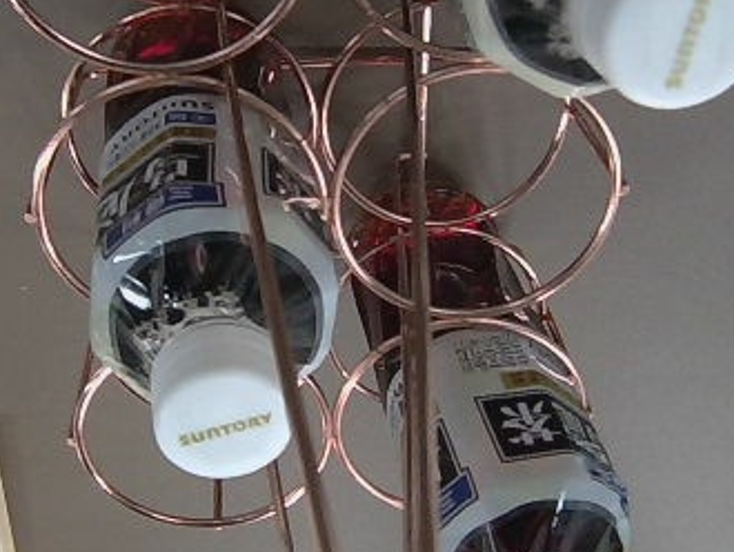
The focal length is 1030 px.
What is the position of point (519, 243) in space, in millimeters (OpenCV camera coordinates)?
(66, -14, 454)

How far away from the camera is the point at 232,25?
1.227 ft

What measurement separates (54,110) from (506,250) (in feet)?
0.632

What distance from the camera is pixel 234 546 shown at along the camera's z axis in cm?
55.8

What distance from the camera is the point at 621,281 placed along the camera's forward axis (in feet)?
1.531

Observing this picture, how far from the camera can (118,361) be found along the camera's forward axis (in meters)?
0.264

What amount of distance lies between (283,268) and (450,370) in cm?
10.2

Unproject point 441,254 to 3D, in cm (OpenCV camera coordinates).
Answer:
(3.0, -0.8, 41.3)

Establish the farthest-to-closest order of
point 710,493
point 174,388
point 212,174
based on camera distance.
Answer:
1. point 710,493
2. point 212,174
3. point 174,388

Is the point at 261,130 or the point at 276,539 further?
the point at 276,539

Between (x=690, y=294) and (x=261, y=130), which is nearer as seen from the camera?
(x=261, y=130)

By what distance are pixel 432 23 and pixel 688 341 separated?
0.202m

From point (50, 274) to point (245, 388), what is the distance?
9.85 inches

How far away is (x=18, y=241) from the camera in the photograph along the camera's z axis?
0.442 m

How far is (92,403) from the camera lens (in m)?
0.497

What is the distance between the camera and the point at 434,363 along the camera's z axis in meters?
0.359

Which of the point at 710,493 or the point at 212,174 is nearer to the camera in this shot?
the point at 212,174

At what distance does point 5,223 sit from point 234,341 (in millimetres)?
239

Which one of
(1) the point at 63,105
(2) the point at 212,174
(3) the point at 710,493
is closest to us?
(2) the point at 212,174

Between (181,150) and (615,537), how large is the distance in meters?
0.166

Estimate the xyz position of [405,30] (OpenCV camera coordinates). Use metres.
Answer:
(0.014, -0.090, 0.377)

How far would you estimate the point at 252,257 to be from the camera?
0.843ft

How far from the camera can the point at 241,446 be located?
23.7 cm
